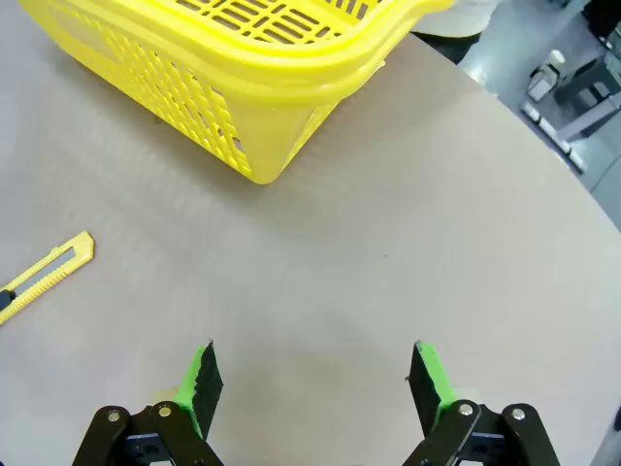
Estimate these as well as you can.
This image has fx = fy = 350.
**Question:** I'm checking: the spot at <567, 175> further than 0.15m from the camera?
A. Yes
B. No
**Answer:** A

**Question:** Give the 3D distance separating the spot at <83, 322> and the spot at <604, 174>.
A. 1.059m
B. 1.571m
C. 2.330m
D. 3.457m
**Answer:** C

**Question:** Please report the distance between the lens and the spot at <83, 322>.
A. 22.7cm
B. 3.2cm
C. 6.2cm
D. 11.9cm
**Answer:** A

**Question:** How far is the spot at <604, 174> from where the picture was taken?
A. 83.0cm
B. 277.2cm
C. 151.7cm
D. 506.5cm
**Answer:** C

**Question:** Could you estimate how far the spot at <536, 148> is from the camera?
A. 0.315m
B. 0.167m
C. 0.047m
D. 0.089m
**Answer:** A

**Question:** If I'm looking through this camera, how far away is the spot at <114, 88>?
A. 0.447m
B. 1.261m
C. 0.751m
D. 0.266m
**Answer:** D

